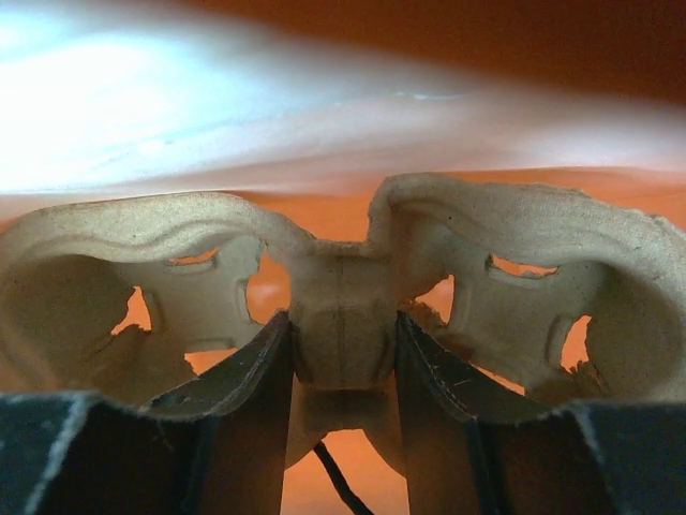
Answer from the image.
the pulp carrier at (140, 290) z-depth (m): 0.16
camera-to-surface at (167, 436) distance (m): 0.05
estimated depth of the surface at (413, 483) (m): 0.10
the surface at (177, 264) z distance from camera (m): 0.15
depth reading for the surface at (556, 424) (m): 0.04
